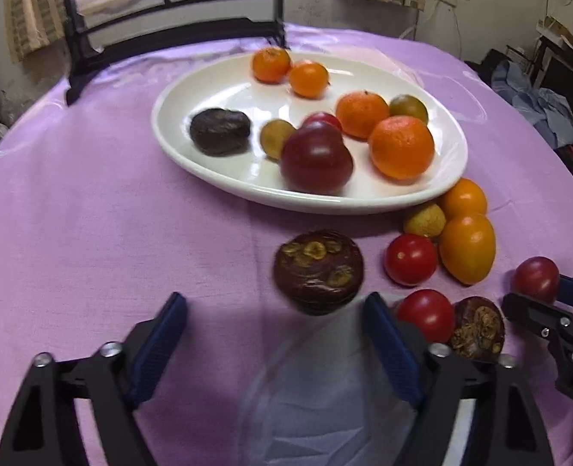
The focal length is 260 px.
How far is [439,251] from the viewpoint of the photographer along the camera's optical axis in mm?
141

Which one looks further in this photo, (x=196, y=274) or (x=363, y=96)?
(x=363, y=96)

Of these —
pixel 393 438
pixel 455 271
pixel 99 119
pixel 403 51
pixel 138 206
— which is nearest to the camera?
pixel 393 438

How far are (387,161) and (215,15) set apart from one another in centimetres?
98.5

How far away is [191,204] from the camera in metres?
0.16

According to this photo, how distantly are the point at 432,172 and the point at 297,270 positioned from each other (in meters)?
0.13

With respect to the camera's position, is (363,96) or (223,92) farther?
(223,92)

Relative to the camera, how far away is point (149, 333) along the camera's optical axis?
0.08 meters

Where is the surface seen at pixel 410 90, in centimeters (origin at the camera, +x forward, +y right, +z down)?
(23.0, 13.4, -14.9)

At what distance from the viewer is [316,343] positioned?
0.12 metres

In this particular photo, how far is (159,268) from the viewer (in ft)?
0.43

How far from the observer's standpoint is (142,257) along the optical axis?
13.4 centimetres

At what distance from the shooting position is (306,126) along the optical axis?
137mm

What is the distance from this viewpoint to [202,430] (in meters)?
0.09

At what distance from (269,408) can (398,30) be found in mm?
1241

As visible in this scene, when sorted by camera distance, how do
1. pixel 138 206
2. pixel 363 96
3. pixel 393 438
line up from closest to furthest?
pixel 393 438, pixel 138 206, pixel 363 96

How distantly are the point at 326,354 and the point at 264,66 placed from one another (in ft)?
0.86

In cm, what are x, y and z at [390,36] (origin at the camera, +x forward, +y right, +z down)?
(81.3, 44.6, -81.2)

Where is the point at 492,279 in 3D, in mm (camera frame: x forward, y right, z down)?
(136, 139, 32)

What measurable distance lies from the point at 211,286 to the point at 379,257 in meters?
0.09

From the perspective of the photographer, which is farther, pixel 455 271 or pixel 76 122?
pixel 76 122

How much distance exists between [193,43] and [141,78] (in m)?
0.11

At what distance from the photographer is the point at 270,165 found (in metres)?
0.17
